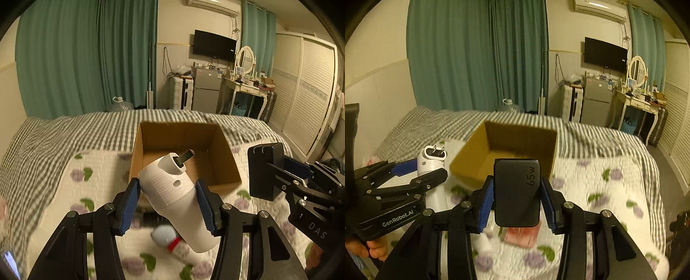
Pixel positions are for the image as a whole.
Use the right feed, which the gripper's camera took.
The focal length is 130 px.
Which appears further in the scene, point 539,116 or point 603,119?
point 603,119

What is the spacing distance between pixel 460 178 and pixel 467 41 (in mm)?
1753

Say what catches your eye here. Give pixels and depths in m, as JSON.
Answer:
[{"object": "quilted floral bedspread", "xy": [604, 194], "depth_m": 0.280}, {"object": "pink rose-patterned case", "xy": [524, 235], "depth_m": 0.233}, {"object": "box", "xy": [509, 138], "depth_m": 0.405}]

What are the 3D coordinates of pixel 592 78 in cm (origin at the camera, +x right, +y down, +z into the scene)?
(98.0, -87.8, 139.1)

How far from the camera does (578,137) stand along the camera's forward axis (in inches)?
18.04

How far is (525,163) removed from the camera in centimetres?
11.4

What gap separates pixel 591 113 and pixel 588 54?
2.982 ft

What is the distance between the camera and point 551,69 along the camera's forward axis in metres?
1.805

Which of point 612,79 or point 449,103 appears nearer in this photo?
point 449,103

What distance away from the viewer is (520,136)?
38.9cm

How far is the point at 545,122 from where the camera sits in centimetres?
55.3

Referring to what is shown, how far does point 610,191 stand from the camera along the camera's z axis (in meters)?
0.278

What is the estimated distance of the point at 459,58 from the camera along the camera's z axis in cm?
119.6

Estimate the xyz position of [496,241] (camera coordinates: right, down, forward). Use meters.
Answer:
(-0.048, 0.214, 0.235)

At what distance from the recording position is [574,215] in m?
0.065

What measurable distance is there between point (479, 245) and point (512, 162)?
0.224 m

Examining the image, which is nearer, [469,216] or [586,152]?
[469,216]

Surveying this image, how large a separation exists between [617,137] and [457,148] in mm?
646
